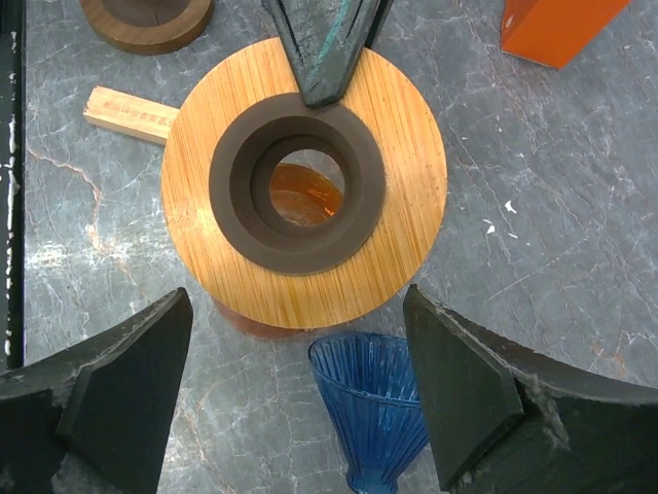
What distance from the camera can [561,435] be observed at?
0.204 feet

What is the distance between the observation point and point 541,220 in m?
0.350

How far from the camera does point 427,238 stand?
148mm

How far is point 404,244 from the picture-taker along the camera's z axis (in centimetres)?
14.8

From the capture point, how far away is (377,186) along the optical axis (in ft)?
0.476

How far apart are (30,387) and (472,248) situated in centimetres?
30.9

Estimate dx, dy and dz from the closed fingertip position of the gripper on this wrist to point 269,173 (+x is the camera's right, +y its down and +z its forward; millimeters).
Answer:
(-11, -44, 13)

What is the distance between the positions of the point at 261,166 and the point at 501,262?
9.34 inches

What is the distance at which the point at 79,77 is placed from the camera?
1.047ft

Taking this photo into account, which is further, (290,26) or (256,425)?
(256,425)

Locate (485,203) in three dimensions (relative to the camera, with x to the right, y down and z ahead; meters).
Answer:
(0.119, -0.033, 0.346)

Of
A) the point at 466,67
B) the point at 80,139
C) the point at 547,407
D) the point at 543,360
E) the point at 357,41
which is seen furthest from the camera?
the point at 466,67

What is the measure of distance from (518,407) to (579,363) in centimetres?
29.9

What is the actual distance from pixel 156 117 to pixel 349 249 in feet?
0.740

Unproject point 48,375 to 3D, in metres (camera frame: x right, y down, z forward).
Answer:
(-0.050, 0.023, 0.075)

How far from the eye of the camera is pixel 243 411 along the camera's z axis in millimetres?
283

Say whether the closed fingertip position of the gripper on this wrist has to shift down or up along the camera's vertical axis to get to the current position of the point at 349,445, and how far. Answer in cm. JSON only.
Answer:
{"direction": "down", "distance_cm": 9.3}

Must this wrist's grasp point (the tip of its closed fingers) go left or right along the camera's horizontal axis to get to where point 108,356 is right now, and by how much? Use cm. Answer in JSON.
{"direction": "left", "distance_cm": 3.3}

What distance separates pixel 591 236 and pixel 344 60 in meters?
0.294

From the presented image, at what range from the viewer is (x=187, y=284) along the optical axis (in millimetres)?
296

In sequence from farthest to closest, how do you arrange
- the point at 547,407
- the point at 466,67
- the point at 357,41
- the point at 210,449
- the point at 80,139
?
the point at 466,67 > the point at 80,139 > the point at 210,449 > the point at 357,41 > the point at 547,407

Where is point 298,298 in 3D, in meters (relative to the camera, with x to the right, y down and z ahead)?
(-0.010, 0.017, 0.149)

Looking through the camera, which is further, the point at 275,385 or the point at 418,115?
the point at 275,385

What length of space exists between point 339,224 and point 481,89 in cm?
27.9

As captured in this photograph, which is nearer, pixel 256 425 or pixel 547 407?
pixel 547 407

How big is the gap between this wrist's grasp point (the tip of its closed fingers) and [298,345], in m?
0.157

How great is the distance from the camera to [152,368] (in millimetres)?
107
